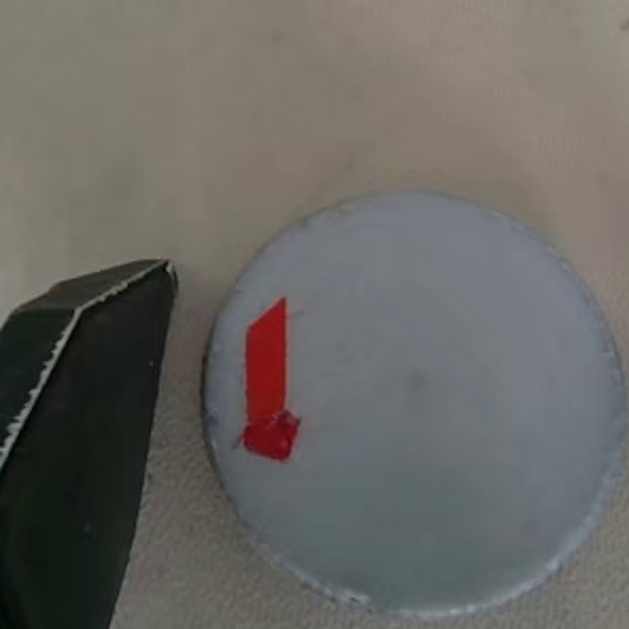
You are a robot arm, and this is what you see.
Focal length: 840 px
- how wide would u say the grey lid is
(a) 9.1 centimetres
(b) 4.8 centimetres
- (b) 4.8 centimetres
